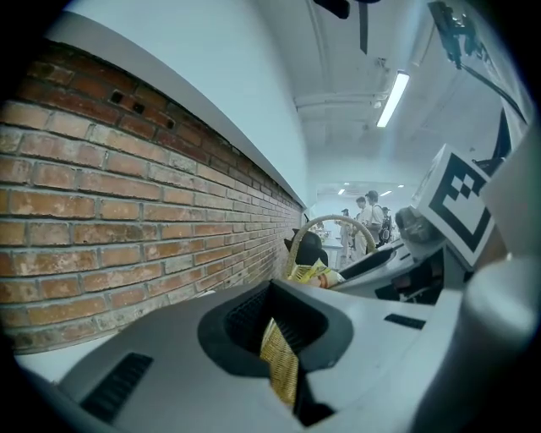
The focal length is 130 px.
Depth reading at the surface at 212,216, in mm?
That's 528 millimetres.
By how much does the camera's distance to the surface at 284,216 exceed its distance to the surface at 265,175, in mm?
I'd say 609 millimetres.
Report the point-to-point distance between the surface at 284,216 and the surface at 170,115. Measure in mm.
~1474 millimetres
